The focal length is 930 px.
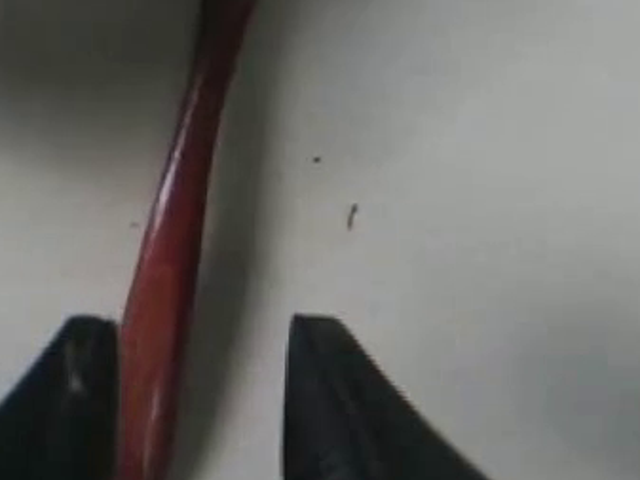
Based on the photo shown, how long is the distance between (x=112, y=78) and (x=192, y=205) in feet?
0.095

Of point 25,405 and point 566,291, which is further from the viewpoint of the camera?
point 566,291

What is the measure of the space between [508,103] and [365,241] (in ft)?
0.122

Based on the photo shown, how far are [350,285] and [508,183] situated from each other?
35 mm

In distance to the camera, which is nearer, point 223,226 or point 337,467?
point 337,467

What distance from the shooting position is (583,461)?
0.194 metres

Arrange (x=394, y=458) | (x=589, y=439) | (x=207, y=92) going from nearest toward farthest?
(x=394, y=458) < (x=207, y=92) < (x=589, y=439)

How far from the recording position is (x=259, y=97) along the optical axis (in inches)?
6.93

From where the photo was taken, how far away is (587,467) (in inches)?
7.64

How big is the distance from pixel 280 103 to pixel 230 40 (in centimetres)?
1.5

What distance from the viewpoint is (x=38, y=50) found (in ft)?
0.569

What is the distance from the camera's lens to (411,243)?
18.3cm

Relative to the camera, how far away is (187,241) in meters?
0.177

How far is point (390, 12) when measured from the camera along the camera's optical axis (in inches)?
6.80

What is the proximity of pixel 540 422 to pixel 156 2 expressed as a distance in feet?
0.357

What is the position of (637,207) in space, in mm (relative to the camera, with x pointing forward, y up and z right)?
(182, 6, 58)

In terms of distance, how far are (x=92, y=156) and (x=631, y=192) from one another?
0.101 m

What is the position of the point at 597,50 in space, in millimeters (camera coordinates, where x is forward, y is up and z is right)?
(175, 35, 50)

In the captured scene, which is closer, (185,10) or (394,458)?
(394,458)

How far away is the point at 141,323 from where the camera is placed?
0.589ft

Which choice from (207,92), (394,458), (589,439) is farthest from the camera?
(589,439)

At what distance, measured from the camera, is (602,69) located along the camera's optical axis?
17.6 centimetres

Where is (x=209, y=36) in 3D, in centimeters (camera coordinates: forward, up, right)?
(16.9, 3.7, -2.0)
